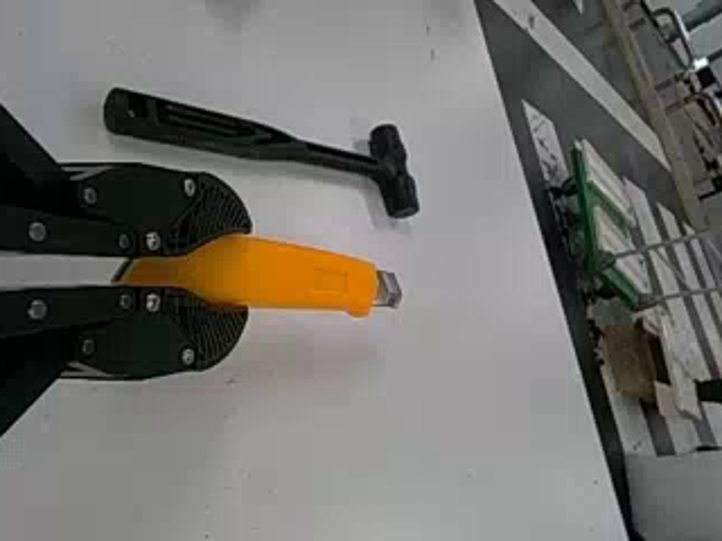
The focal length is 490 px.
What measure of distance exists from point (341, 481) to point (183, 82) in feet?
0.770

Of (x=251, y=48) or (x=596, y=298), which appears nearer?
(x=251, y=48)

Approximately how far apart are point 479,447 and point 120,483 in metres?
0.233

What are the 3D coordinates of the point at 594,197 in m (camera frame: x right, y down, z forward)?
(1.274, -0.401, 2.567)

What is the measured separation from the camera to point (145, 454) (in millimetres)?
203

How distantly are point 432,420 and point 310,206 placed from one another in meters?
0.160

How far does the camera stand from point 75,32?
247 mm

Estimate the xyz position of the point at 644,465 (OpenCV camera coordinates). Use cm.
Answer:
(126.5, 87.5, 208.2)

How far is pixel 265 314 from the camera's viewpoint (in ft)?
0.866

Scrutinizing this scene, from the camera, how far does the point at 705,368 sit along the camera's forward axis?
12.378 feet

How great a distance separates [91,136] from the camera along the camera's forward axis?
23.5cm

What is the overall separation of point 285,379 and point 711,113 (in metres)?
9.635

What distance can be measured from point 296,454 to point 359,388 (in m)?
0.056

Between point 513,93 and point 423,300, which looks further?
point 513,93

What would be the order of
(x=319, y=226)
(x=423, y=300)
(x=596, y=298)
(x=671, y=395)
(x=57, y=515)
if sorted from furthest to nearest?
(x=596, y=298) > (x=671, y=395) > (x=423, y=300) > (x=319, y=226) > (x=57, y=515)

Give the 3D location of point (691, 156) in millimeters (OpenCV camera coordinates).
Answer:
(4582, -1586, 6385)

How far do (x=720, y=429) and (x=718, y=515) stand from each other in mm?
2256

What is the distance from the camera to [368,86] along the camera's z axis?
1.340 feet

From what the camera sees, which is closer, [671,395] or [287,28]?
[287,28]

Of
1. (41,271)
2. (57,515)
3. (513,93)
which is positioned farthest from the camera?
(513,93)

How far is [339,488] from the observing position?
0.841ft

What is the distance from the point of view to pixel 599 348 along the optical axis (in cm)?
242.3

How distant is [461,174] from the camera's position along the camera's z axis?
0.463 metres
